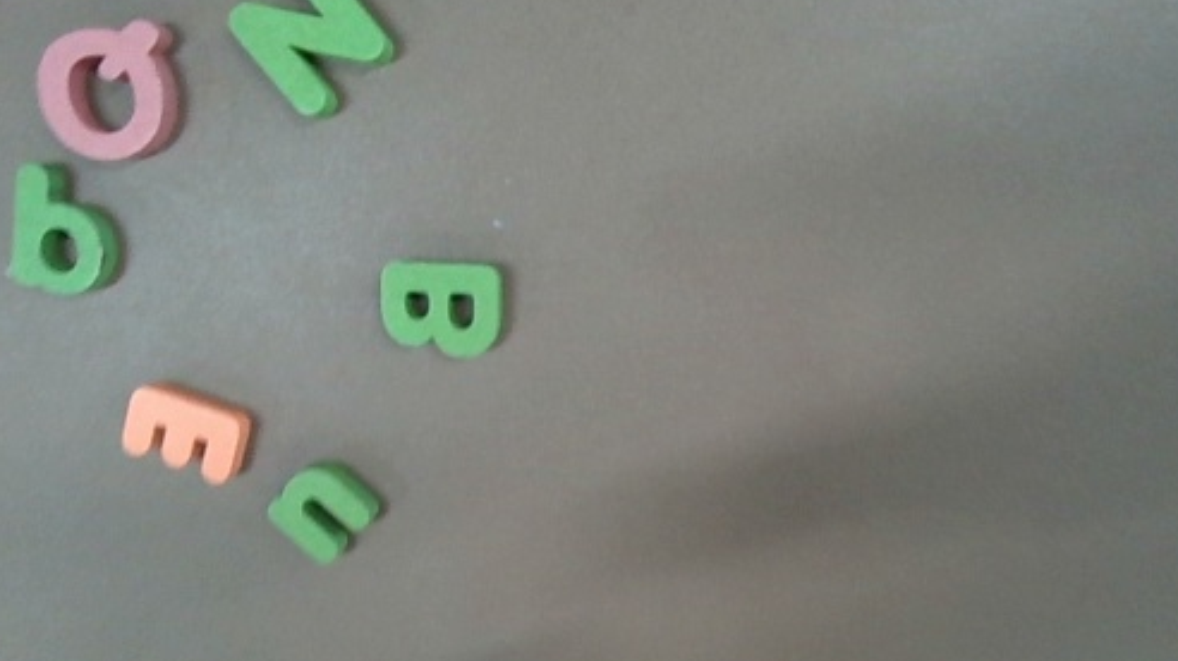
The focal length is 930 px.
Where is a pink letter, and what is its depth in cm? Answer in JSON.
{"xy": [130, 51], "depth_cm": 23.4}
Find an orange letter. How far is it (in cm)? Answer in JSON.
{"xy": [173, 417], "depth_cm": 25.8}
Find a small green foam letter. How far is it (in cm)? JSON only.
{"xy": [281, 39], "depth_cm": 23.3}
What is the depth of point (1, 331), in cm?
26.0
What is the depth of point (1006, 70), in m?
0.239
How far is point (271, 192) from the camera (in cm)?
25.0
